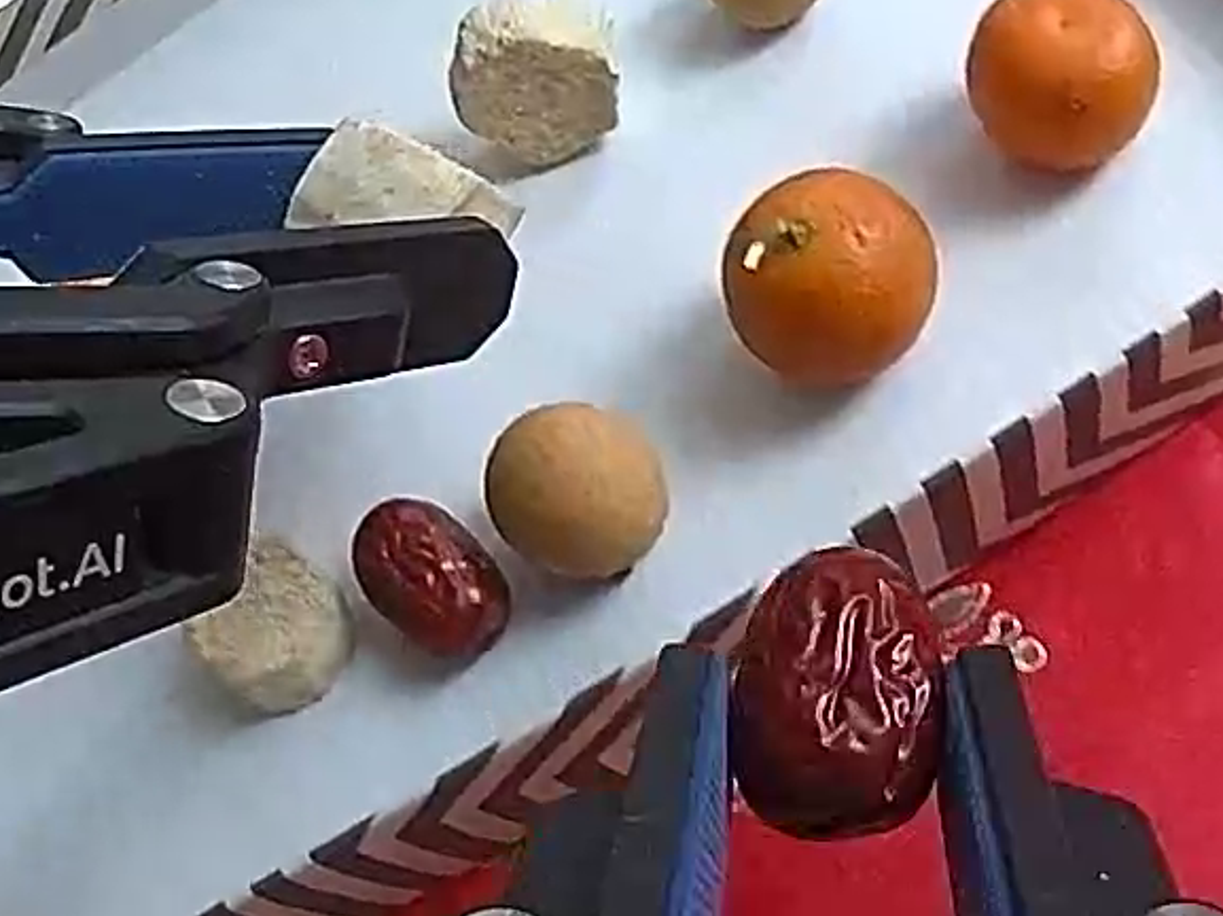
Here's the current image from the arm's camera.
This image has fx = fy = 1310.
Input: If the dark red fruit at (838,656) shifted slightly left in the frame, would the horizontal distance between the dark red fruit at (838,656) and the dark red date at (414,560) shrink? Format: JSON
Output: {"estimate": "yes"}
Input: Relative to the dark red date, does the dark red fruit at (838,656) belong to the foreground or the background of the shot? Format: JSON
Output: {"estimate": "the foreground"}
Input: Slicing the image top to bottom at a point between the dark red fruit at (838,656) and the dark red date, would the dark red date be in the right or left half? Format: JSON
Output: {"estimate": "left"}
